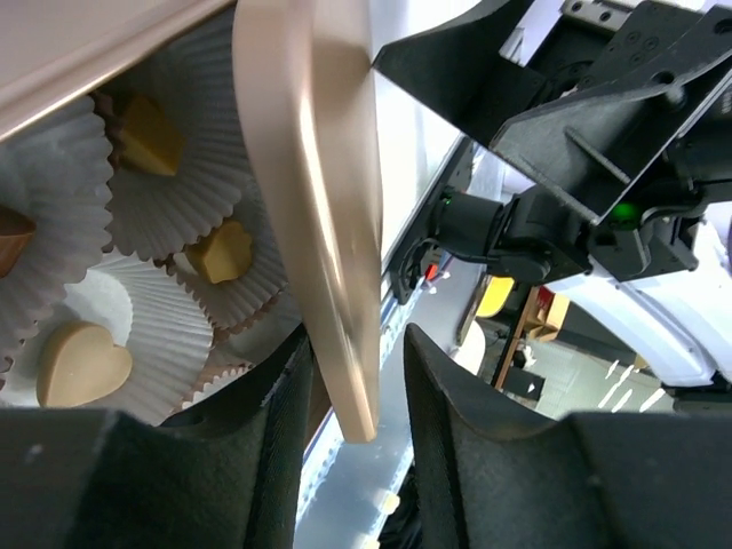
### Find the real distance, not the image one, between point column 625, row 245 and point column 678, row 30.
160 millimeters.

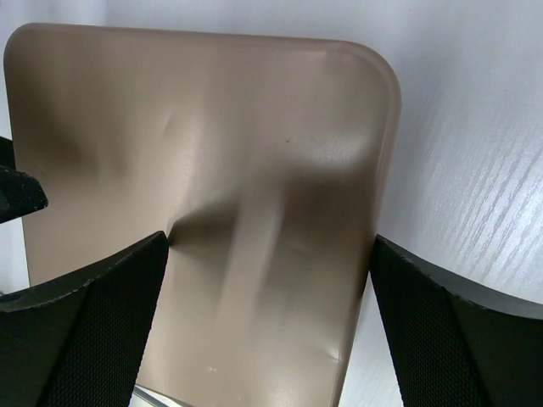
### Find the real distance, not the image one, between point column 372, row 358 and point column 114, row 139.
187 millimeters.

